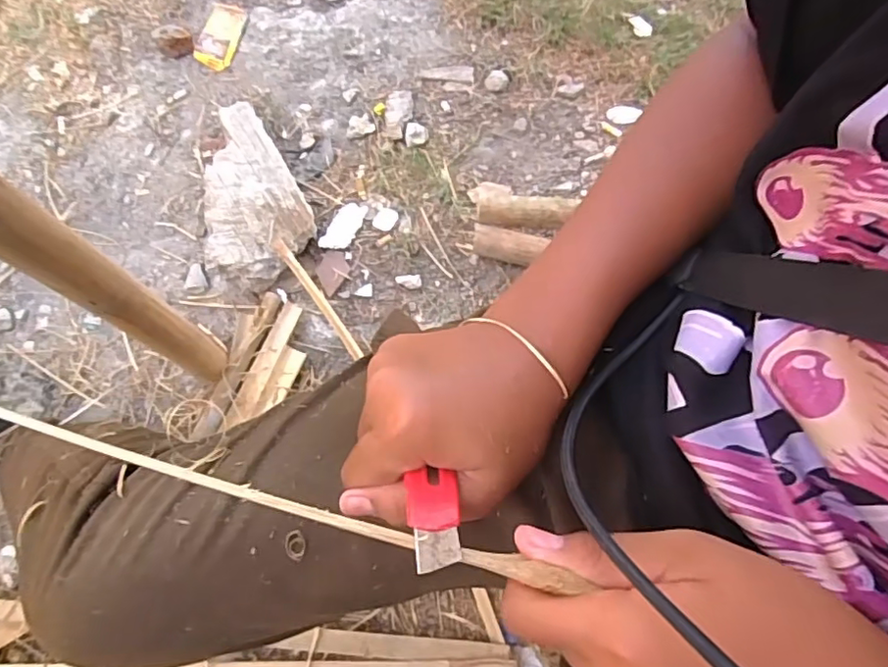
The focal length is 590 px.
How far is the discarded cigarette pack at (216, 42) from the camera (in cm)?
92.8
